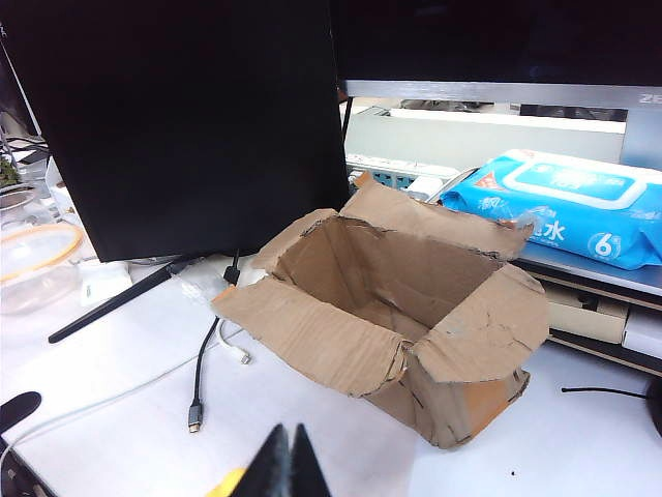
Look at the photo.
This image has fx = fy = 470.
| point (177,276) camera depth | 70.3 cm |
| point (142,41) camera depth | 50.6 cm |
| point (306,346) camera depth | 36.4 cm |
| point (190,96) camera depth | 54.0 cm |
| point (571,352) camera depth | 49.4 cm |
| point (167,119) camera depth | 55.5 cm |
